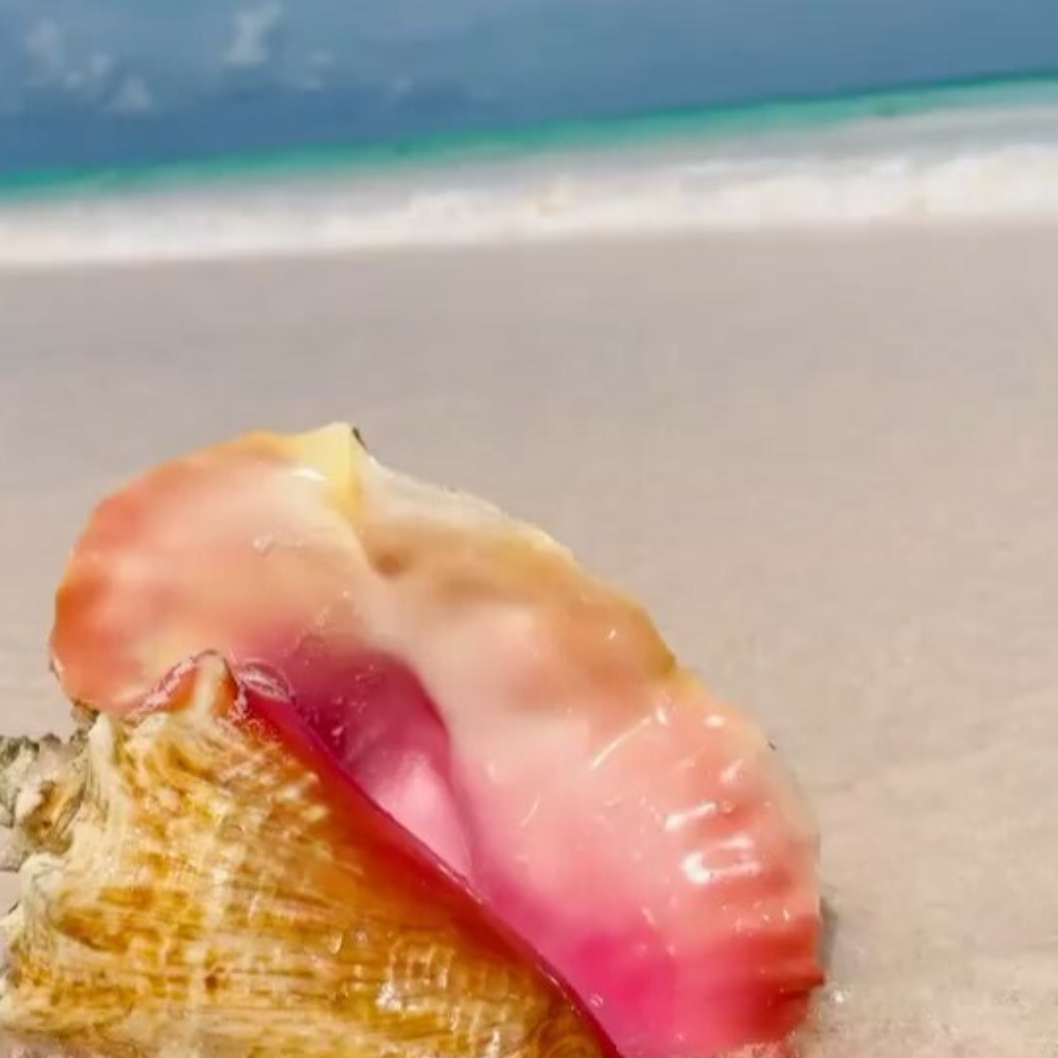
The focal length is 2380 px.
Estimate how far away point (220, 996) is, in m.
0.497
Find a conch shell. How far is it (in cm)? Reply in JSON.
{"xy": [389, 827], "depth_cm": 52.0}
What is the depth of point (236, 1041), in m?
0.496
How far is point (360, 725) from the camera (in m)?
0.572
